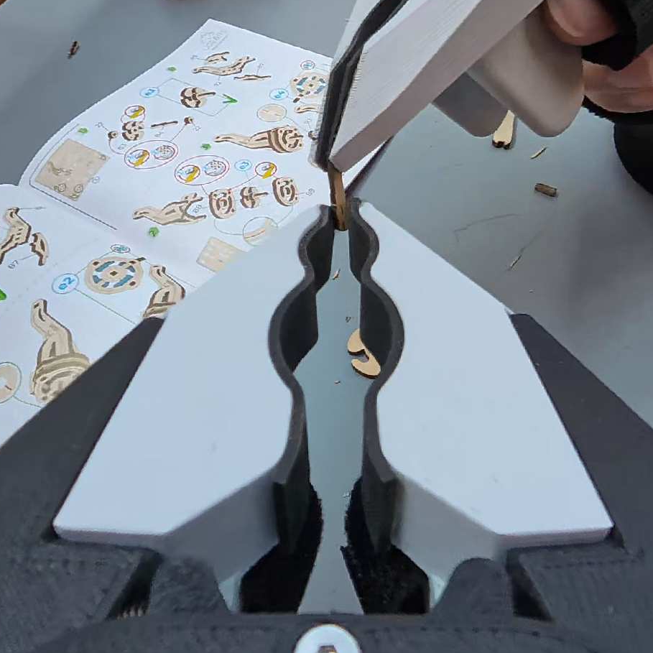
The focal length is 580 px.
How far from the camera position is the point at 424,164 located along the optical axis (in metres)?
0.264

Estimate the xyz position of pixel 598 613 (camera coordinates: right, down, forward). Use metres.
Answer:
(0.027, 0.027, 0.060)

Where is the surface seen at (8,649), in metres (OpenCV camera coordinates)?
(-0.030, 0.029, 0.060)

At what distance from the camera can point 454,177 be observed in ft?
0.850

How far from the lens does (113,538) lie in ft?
0.224

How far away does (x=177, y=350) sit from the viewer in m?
0.091

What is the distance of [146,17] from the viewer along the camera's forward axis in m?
0.334

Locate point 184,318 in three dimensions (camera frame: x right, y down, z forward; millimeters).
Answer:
(-23, -3, 97)

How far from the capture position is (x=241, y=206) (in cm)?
25.0

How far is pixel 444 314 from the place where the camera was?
0.314 ft

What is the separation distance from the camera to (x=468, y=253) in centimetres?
23.9

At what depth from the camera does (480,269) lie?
0.236 m
